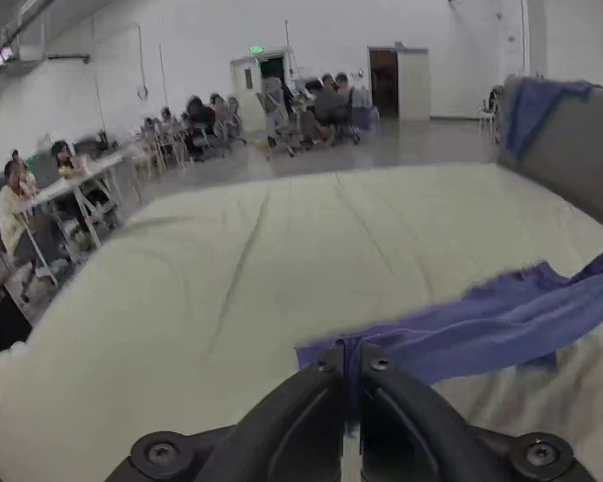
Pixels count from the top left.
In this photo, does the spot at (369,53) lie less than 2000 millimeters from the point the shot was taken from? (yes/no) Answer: No.
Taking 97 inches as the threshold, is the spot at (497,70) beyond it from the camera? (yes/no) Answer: Yes.
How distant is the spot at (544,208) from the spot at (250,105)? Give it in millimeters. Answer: 6895 millimeters.
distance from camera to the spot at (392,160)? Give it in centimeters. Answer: 316.7 centimeters.
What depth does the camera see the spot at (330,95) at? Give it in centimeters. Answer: 361.9 centimeters.
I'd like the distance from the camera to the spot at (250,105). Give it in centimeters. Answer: 623.1 centimeters.
